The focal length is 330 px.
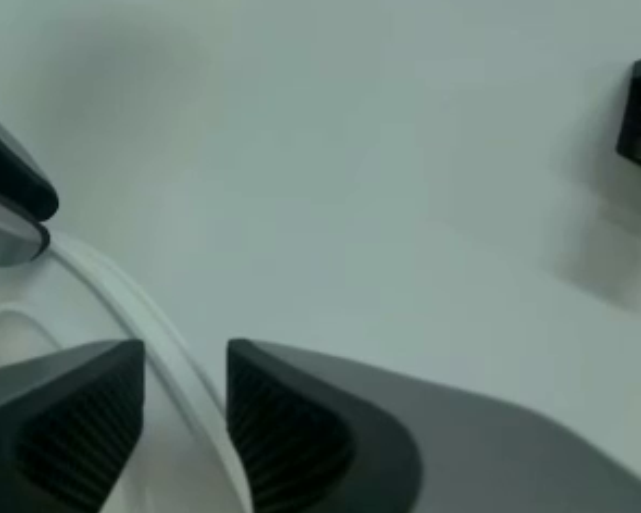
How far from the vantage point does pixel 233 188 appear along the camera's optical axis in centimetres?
34.4

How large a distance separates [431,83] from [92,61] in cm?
42.3

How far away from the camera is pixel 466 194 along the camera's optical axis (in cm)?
33.8

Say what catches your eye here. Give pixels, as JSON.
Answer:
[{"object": "toilet seat", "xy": [129, 311]}]

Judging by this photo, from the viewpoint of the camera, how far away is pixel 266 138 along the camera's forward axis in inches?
13.07

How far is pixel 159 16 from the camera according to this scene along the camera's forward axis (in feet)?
0.983

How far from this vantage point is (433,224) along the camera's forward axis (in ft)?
1.127

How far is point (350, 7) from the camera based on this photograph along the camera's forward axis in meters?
0.306

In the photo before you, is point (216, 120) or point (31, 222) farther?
point (216, 120)

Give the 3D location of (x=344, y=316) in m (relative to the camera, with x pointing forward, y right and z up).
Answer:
(0.368, 0.026, -0.062)

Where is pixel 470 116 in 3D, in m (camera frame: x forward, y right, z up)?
(0.328, 0.159, 0.131)

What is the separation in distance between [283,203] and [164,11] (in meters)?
0.285

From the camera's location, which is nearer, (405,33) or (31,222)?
(31,222)

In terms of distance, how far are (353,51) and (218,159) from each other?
188 mm

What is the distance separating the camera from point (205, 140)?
0.334 m

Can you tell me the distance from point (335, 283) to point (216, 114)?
0.736ft

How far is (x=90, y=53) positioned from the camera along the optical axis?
0.307 meters

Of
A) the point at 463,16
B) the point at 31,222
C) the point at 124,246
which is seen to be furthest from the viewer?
the point at 124,246
